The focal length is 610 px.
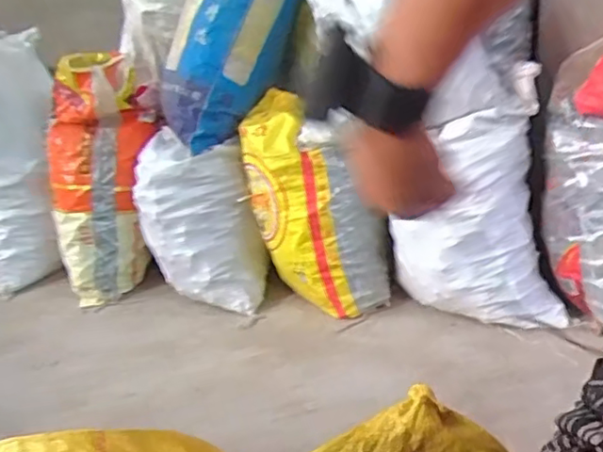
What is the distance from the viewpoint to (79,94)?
1.253 meters

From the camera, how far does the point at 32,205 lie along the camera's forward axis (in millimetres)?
1372

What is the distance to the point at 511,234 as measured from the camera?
116.4 cm

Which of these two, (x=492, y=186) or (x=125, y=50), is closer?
(x=492, y=186)

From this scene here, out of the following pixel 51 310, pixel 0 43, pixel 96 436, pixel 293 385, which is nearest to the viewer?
pixel 96 436

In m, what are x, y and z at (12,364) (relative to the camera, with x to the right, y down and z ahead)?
(-0.542, 0.261, 1.154)

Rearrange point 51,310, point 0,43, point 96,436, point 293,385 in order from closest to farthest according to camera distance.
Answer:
point 96,436 → point 293,385 → point 0,43 → point 51,310

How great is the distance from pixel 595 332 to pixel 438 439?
0.769m

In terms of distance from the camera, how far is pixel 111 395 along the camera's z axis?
42.20 inches

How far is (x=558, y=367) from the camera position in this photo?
1.026 metres

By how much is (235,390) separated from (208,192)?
424mm

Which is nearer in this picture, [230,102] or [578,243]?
[578,243]

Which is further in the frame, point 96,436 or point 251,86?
point 251,86

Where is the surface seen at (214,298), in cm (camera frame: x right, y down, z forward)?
(-18.6, 15.4, 131.4)

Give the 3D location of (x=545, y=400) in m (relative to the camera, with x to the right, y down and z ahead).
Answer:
(0.387, 0.277, 0.973)

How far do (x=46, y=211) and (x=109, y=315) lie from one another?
296 mm

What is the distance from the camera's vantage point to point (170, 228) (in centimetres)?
128.2

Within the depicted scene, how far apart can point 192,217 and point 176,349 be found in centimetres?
27.5

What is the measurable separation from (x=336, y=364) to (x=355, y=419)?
0.140m

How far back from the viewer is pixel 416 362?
1.115m

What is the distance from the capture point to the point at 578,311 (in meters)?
1.183

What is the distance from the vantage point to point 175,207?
1.280 metres

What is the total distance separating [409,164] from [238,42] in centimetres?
92.2
